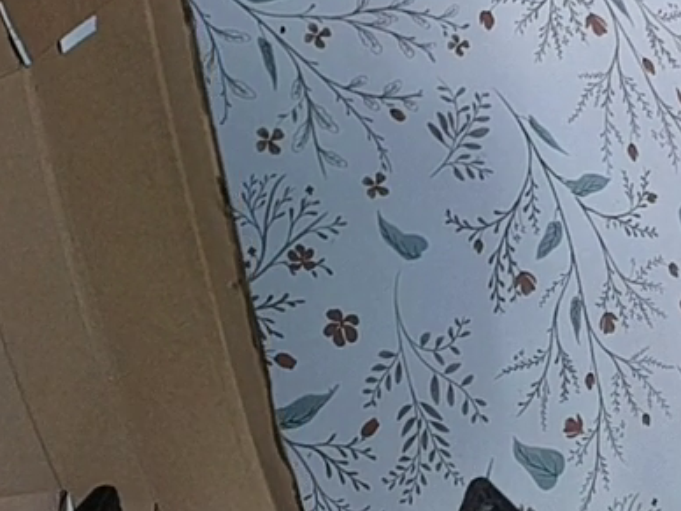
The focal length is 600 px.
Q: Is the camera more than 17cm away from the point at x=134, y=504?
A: Yes
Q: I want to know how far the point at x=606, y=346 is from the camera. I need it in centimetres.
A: 28.9
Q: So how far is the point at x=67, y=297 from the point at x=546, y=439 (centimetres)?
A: 22.9
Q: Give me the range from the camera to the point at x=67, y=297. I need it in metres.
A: 0.209
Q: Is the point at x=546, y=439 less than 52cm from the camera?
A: Yes
